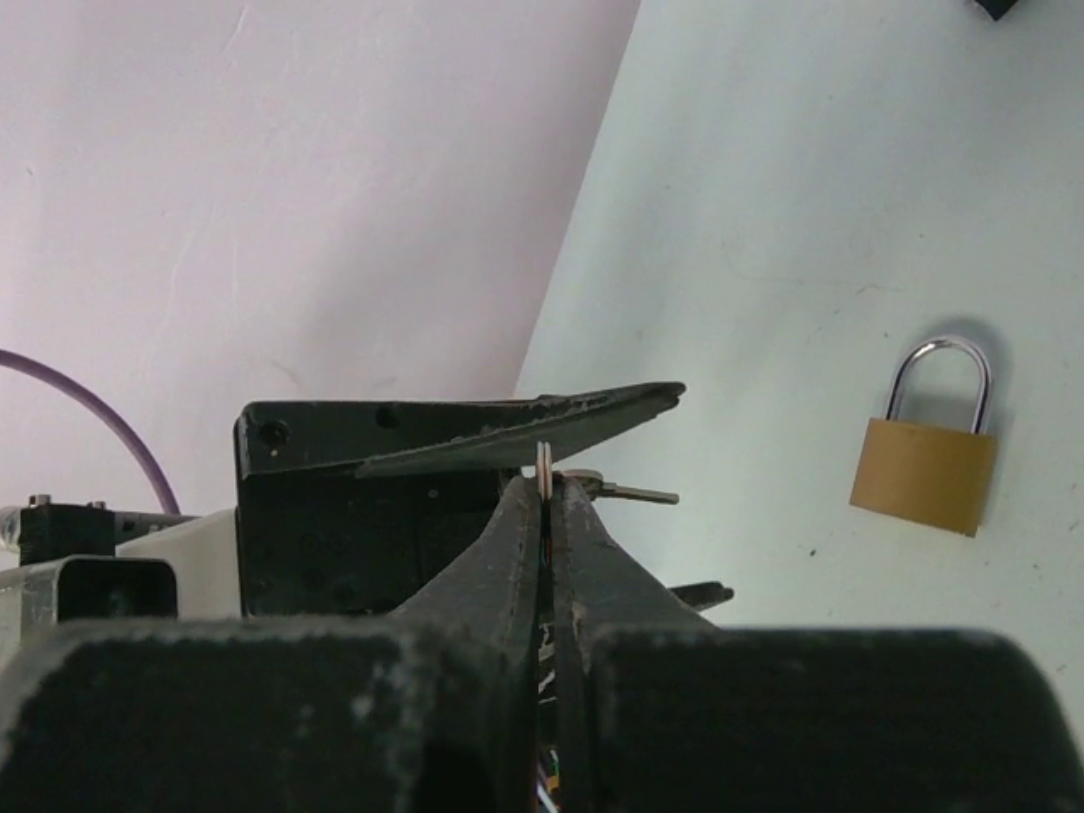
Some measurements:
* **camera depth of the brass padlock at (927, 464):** 36.7 cm
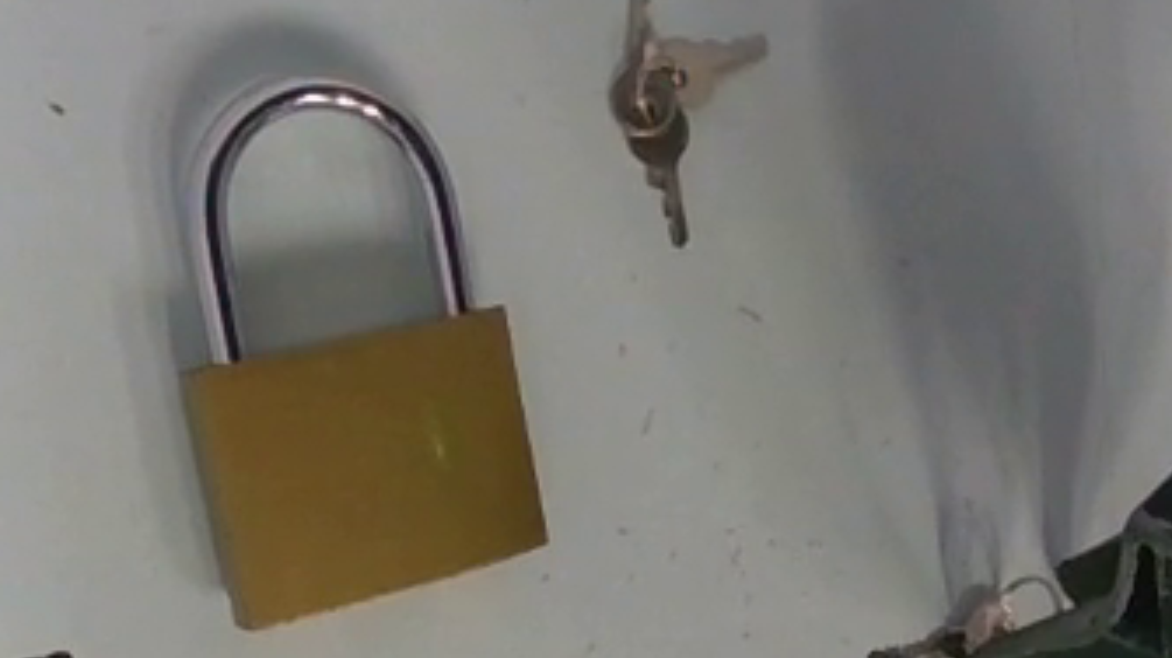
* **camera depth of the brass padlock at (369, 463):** 28.6 cm
